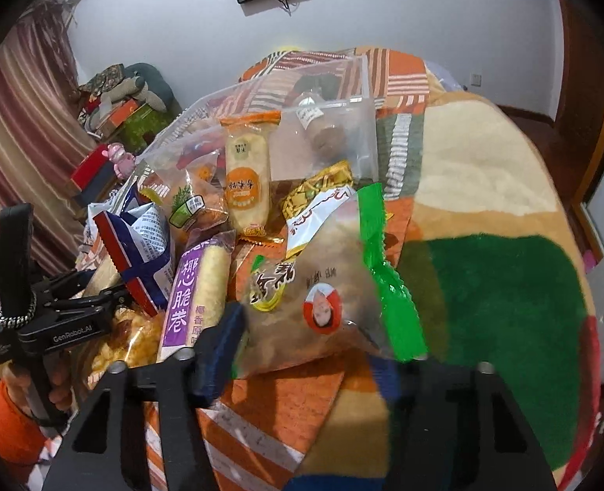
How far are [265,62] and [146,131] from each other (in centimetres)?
110.9

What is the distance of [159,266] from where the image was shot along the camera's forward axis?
148 millimetres

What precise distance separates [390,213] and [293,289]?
0.10 metres

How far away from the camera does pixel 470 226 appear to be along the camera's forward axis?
5.50 inches

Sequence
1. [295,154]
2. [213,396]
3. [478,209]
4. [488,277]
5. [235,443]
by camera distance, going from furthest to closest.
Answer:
[295,154], [478,209], [488,277], [235,443], [213,396]

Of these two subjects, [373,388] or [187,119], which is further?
[187,119]

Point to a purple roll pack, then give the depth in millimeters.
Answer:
(197,294), 130 millimeters

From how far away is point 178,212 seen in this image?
0.527 ft

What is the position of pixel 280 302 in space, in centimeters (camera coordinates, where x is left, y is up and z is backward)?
(0.9, -2.4, -10.0)

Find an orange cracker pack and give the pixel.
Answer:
(246, 177)

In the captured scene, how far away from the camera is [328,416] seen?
0.309 ft

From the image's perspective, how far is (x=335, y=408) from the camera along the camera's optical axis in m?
0.10

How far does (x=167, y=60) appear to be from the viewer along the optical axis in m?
1.13

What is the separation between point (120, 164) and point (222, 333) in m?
1.20

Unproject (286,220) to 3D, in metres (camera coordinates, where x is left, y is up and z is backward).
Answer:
(0.012, 0.019, -0.185)

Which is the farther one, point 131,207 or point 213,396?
point 131,207

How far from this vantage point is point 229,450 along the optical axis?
0.291ft

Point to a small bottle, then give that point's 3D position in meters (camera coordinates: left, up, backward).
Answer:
(318, 122), at (-0.013, 0.091, -0.163)

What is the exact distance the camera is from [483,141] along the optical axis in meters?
0.17

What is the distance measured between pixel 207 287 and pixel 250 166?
8.8cm
